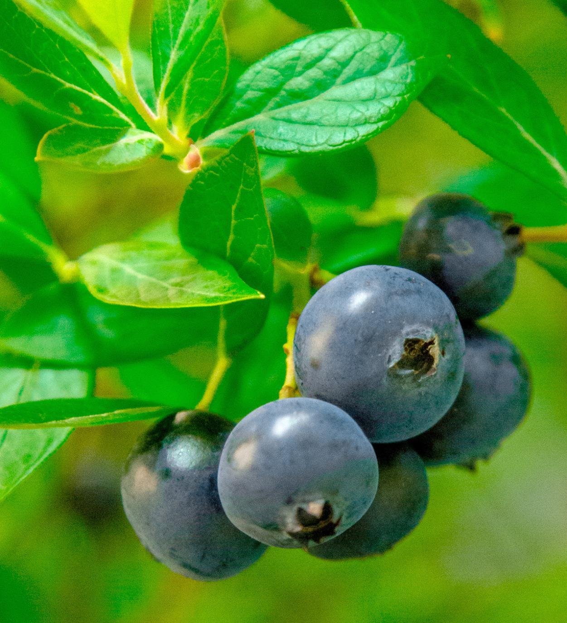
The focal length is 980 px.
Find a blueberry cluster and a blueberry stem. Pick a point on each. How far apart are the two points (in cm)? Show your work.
Blueberry cluster: at (349, 409), depth ~ 8.1 cm
Blueberry stem: at (217, 369), depth ~ 9.8 cm
Gap across the image ~ 1.2 cm
Depth gap = 9.8 - 8.1 = 1.7 cm
Total distance = sqrt(gap across the image**2 + depth gap**2) = sqrt(1.2**2 + 1.7**2) = 2.1 cm
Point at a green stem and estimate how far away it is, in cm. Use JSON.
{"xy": [144, 110], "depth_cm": 8.9}
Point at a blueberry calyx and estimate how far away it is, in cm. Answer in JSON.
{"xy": [313, 522], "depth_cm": 7.5}
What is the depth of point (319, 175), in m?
0.117
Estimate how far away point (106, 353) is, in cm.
10.0
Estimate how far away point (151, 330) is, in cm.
10.1
